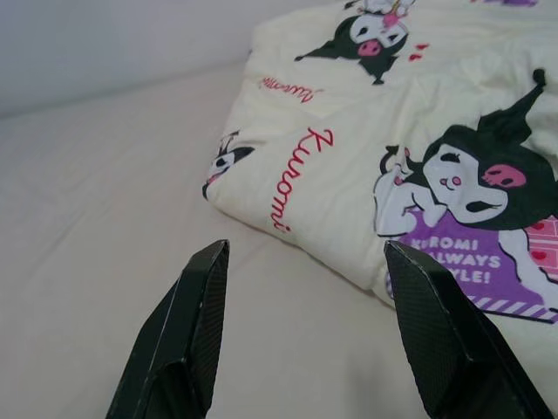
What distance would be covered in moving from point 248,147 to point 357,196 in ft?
0.79

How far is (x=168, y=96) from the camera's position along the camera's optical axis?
0.91 meters

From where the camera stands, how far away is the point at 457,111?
1.373 feet

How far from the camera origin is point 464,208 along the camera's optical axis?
335mm

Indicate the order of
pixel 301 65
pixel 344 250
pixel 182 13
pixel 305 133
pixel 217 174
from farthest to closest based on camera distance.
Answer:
pixel 182 13 > pixel 301 65 > pixel 217 174 > pixel 305 133 > pixel 344 250

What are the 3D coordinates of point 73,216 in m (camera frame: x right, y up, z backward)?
(-0.406, -0.021, -0.701)

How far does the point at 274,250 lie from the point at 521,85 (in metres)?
0.35

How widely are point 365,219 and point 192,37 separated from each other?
74.7cm

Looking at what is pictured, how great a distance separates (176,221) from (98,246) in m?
0.15

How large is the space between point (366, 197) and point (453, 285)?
0.31 meters

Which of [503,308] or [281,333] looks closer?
[503,308]

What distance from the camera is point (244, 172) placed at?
495 mm

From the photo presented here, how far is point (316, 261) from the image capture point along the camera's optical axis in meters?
0.45

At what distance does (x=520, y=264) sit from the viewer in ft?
0.95

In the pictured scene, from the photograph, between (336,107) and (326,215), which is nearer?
(326,215)

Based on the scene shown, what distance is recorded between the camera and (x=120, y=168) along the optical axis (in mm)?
770

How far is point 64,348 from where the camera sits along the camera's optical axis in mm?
487

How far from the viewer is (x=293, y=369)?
364 mm

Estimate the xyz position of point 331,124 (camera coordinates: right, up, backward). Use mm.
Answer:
(68, 105, -460)

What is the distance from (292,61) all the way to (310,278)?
1.573 ft

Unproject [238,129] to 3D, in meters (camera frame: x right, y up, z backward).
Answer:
(-0.071, 0.133, -0.621)

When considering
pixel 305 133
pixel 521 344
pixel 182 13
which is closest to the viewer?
pixel 521 344

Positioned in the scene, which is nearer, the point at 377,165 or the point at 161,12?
the point at 377,165
